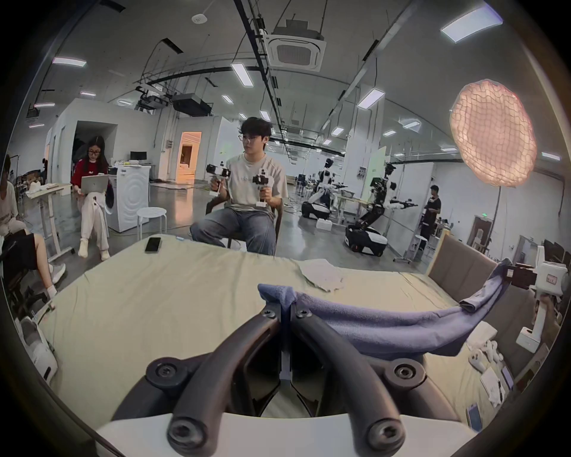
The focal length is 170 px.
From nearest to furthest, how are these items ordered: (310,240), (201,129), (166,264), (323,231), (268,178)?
(166,264), (268,178), (310,240), (323,231), (201,129)

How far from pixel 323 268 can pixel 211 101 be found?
780.6cm

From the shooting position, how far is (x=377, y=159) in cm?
345.7

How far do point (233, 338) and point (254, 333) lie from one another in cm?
1.0

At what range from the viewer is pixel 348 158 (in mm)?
5203

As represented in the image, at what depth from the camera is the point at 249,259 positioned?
84.2cm

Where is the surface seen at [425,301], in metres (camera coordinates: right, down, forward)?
(0.764, 0.399, 0.659)

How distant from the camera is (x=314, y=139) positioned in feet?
22.04

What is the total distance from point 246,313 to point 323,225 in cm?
303.8

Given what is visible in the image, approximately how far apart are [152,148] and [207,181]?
2.87 metres

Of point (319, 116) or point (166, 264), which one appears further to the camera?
point (319, 116)

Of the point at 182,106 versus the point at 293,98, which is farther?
the point at 293,98

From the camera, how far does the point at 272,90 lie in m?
4.96

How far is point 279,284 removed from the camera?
0.69 meters

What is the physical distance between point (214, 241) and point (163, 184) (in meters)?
6.07

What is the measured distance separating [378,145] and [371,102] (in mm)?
2107

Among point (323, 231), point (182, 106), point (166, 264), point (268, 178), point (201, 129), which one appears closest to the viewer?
point (166, 264)

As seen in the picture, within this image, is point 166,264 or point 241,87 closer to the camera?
point 166,264

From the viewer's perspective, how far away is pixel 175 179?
5.91m

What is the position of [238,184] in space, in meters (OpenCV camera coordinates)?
(-0.348, -0.328, 1.183)

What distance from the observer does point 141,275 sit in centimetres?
50.0

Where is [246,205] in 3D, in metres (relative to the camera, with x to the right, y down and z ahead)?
(-0.291, -0.175, 1.228)

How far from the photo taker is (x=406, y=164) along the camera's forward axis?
2.66m
